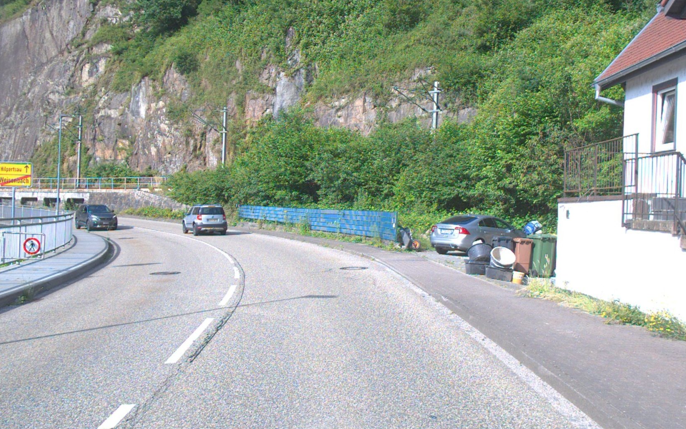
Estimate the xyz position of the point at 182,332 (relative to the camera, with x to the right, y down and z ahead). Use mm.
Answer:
(-2119, 1488, 8837)

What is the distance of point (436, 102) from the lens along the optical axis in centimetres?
4676

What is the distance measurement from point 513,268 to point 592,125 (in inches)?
428

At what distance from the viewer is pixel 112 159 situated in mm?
75796

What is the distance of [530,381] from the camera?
20.2 feet

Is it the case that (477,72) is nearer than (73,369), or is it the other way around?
(73,369)

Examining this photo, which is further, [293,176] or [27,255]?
[293,176]

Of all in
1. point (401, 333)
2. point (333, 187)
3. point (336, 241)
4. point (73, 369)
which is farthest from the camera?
point (333, 187)

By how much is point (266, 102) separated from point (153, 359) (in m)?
56.8

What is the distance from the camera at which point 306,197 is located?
1629 inches

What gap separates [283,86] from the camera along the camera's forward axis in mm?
61766

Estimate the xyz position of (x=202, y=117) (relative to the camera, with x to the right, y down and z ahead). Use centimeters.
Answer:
(-1419, -929, 6732)

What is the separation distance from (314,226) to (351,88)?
82.5ft

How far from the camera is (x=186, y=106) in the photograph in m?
69.2

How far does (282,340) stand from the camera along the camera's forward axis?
320 inches

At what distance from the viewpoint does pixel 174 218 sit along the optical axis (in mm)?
54261

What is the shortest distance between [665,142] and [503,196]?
46.1ft

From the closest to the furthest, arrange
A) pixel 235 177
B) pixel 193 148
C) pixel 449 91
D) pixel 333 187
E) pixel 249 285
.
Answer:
1. pixel 249 285
2. pixel 333 187
3. pixel 235 177
4. pixel 449 91
5. pixel 193 148

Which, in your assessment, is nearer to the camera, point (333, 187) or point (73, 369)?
point (73, 369)

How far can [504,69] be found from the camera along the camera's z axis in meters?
49.0

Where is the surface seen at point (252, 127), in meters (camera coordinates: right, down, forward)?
(-8.52, -7.85, 63.11)

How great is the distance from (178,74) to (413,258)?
2203 inches

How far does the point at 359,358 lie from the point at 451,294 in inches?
194
